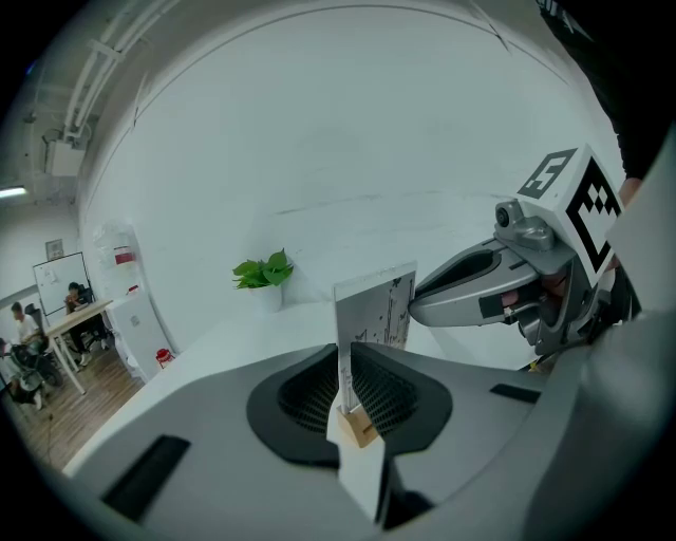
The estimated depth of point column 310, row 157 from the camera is 16.9 in.
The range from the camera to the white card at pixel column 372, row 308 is 4.9 in.
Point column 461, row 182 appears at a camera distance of 16.0 in.
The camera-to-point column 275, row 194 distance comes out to 18.2 in.
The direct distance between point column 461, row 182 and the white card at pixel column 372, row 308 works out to 22.0 in.
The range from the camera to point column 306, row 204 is 18.2 in.
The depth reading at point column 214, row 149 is 17.0 in.
